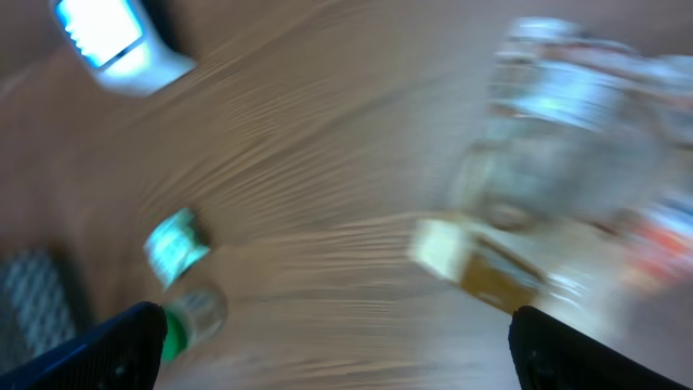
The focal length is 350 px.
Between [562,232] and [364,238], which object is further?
[364,238]

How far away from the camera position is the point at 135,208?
56.6cm

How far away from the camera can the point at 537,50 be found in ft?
0.913

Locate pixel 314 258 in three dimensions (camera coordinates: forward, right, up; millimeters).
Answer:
(415, -34, -77)

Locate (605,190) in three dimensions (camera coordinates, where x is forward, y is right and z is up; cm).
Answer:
(25.9, 19.5, 0.2)

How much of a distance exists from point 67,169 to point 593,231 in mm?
801

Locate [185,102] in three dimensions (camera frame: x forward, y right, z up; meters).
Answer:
(0.471, -0.212, 0.123)

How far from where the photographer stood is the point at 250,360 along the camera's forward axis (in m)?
0.498

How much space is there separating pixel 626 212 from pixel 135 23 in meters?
0.503

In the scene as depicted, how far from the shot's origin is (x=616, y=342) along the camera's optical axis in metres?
0.286

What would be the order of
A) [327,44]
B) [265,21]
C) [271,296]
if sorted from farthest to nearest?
[271,296] → [265,21] → [327,44]

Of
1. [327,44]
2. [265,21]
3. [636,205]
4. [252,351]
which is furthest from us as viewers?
[252,351]

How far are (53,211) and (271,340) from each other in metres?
0.556

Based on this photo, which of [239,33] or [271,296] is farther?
[271,296]

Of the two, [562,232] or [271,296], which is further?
[271,296]

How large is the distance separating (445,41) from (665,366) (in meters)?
0.317

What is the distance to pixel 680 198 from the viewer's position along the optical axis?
239 millimetres

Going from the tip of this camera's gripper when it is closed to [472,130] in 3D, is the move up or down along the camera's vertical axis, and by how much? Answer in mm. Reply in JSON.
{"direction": "up", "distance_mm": 91}

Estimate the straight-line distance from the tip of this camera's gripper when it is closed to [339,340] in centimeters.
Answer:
35.3

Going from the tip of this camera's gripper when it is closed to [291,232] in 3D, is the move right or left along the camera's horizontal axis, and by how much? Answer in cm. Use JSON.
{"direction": "left", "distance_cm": 6.2}

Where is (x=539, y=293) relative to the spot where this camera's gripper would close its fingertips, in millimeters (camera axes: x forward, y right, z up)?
(184, 157, -45)

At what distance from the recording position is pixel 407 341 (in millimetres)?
376

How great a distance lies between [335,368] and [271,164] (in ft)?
0.858

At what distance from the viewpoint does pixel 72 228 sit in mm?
674

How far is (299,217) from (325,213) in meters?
0.036

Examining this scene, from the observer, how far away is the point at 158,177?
20.64 inches

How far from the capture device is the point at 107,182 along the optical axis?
0.592 meters
